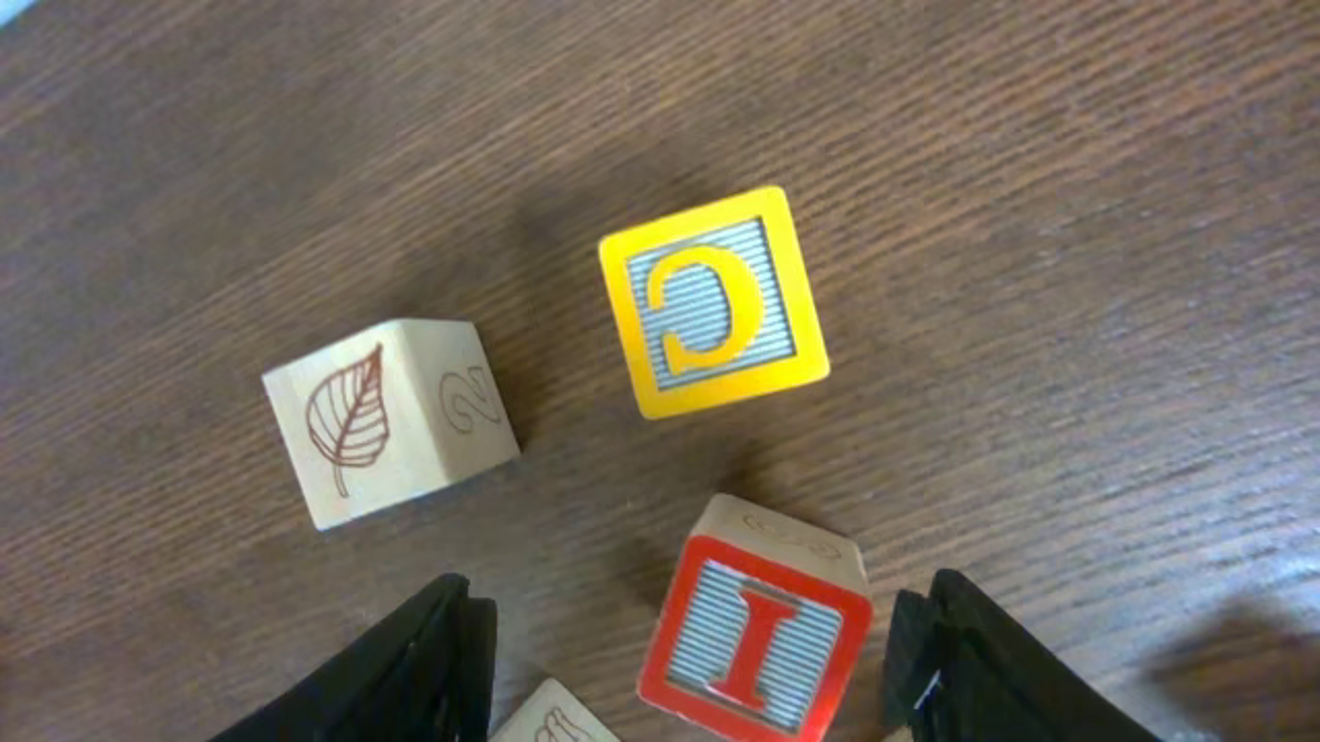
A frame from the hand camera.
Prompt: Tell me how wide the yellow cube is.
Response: approximately 3.0cm

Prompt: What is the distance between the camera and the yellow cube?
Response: approximately 10.5cm

